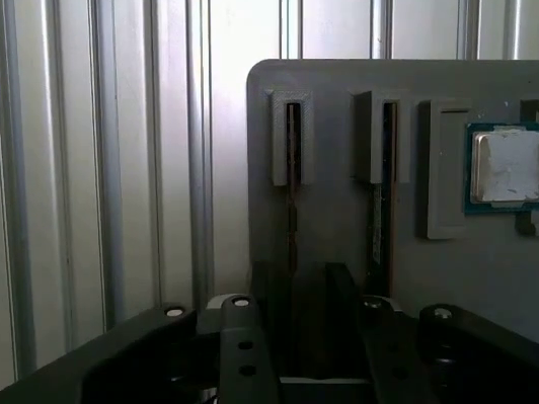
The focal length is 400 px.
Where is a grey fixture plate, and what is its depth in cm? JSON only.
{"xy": [515, 269], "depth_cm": 17.7}
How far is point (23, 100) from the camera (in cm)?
16.6
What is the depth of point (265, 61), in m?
0.164
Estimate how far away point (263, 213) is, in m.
0.168
